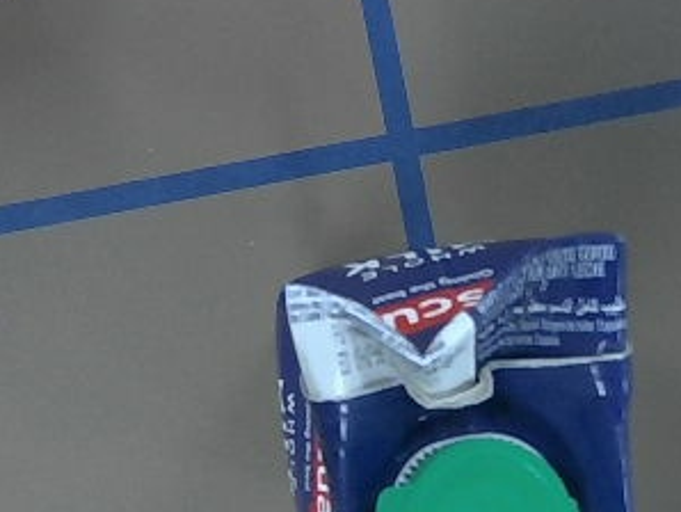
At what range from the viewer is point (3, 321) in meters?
0.379

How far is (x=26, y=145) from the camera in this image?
383 mm

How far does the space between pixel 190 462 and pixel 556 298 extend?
0.731 ft

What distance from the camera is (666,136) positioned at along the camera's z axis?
1.254ft

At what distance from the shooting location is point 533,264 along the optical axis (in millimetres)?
183

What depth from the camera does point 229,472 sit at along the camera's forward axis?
37.6cm

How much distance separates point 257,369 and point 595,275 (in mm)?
214

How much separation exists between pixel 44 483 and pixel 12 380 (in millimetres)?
38

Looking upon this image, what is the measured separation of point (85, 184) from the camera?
382 mm

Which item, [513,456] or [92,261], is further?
[92,261]

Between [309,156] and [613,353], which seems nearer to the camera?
[613,353]

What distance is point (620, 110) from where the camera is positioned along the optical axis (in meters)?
0.383

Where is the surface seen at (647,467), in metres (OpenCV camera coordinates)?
(0.110, 0.076, 0.375)

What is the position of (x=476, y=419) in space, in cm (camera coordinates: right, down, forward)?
(2.5, 3.0, 19.1)

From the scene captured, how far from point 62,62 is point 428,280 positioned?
0.750 ft

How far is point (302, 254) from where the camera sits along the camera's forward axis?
1.250 feet

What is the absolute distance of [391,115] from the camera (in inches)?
15.09

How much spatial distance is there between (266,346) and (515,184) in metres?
0.106

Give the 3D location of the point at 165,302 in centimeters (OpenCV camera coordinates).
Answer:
(-6.2, 1.7, 37.9)

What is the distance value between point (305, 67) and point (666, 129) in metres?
0.132

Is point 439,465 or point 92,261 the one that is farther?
point 92,261
